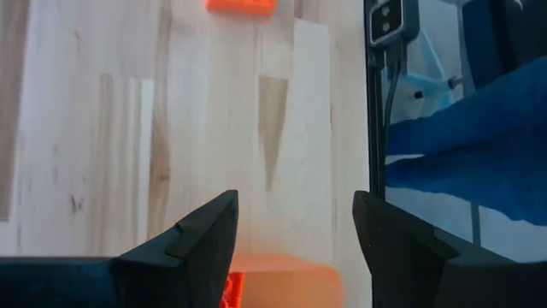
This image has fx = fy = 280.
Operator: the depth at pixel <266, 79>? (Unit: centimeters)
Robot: Somewhere near 27.8 cm.
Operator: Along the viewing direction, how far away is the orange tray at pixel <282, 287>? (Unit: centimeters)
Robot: Roughly 26.6 cm.
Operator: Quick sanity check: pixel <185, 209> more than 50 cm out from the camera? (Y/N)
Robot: N
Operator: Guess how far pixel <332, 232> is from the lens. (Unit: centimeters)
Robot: It's 29.5 cm away.
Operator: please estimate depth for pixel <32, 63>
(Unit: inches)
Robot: About 8.0 in from the camera.
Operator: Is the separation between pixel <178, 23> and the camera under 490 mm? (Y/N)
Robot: Y
